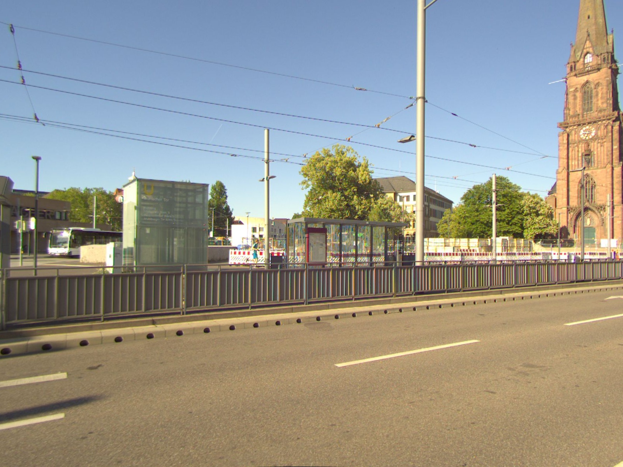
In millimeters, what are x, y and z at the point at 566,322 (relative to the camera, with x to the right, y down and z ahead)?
(5232, 1764, 7998)

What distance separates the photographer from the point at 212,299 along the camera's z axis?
7.87 m

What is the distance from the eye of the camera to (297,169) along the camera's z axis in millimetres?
74534

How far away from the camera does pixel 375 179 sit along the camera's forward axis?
7961cm

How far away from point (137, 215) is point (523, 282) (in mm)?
16055

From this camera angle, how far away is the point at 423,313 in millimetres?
9082

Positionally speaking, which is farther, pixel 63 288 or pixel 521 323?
pixel 521 323

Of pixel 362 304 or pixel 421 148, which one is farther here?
pixel 421 148

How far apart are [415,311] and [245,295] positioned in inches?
162

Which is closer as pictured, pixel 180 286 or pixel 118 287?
pixel 118 287

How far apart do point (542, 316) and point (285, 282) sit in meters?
5.91

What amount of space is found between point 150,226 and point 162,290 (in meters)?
11.0

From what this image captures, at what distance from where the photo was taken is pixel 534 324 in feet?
25.7

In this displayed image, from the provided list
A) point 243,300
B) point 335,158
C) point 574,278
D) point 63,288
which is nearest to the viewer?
point 63,288

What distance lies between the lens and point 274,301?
29.0 ft

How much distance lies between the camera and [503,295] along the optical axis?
12.4m

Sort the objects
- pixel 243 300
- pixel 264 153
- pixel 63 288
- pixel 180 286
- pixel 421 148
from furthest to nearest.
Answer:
1. pixel 264 153
2. pixel 421 148
3. pixel 243 300
4. pixel 180 286
5. pixel 63 288

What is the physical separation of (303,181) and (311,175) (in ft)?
13.8

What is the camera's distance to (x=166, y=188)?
1777 centimetres

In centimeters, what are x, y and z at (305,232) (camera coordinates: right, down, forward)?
(-34, -8, 2145)

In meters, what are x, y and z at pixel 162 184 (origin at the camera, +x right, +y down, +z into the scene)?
(-6.94, -2.22, 17.72)

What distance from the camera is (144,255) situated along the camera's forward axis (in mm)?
17205

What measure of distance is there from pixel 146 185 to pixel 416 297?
42.2 ft
